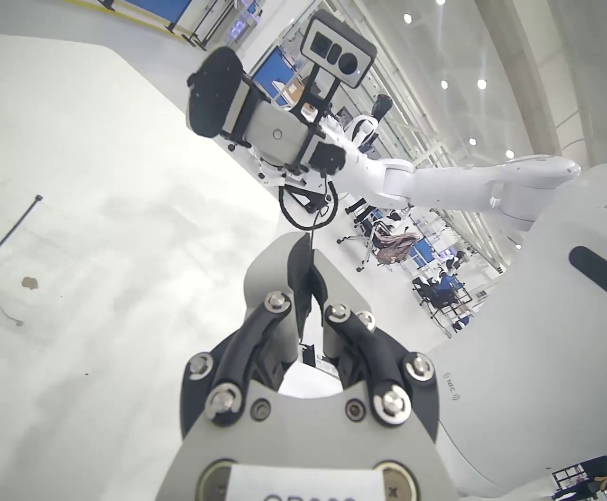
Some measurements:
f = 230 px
Looking through the camera, the surface at <269, 124> is about 0.19 m away.
The distance separating the surface at <439, 313> and the surface at <433, 14> is roughly 5.41 m.
The estimated depth of the surface at <433, 14> from the camera is 3.49 m.
Of the surface at <439, 313> and the surface at <138, 75>, the lower depth value goes to the surface at <138, 75>.
The distance of the surface at <138, 75> from the surface at <147, 482> is about 0.78 m.
The distance from the camera to the surface at <147, 482> is 0.17 m.
